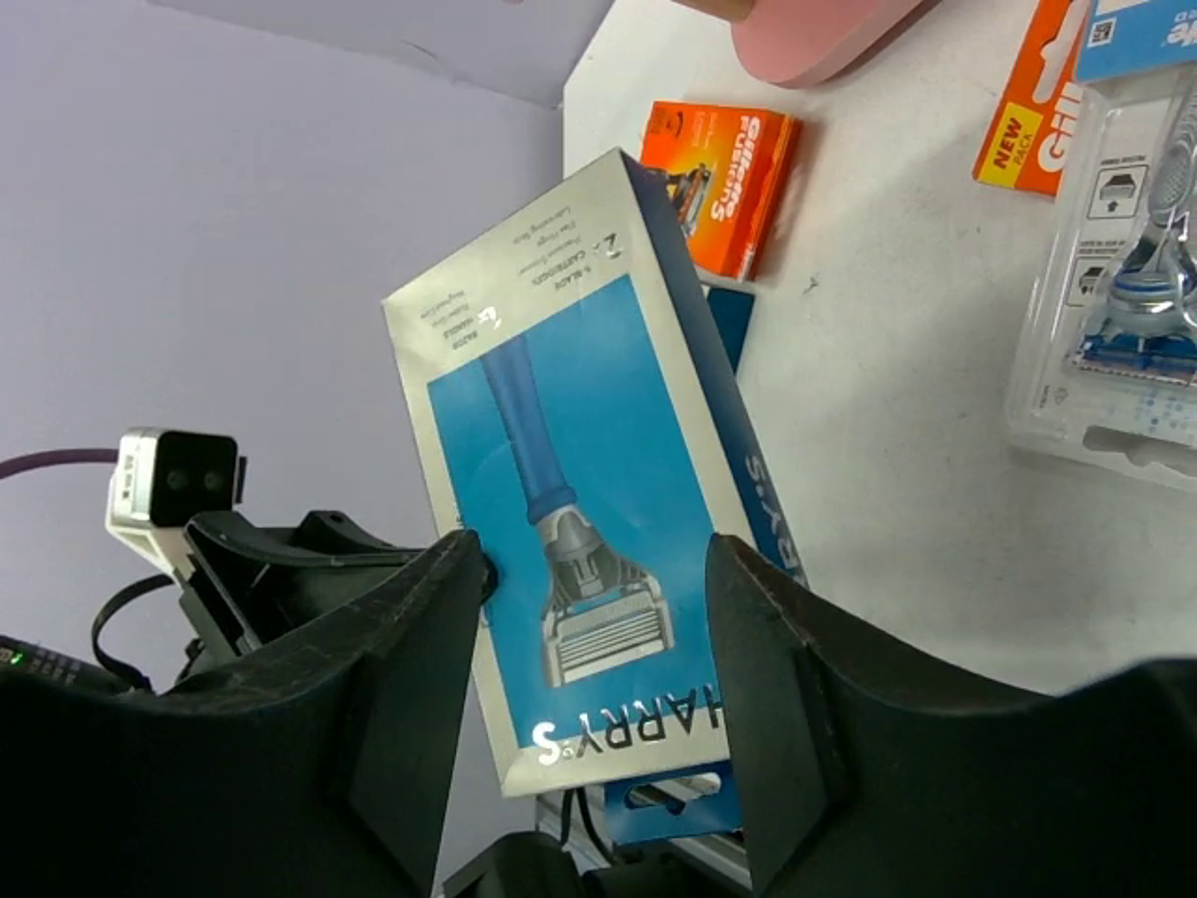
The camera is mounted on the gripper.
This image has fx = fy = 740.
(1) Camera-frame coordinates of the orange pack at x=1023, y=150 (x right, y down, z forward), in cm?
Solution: (16.1, -11.1, 27.2)
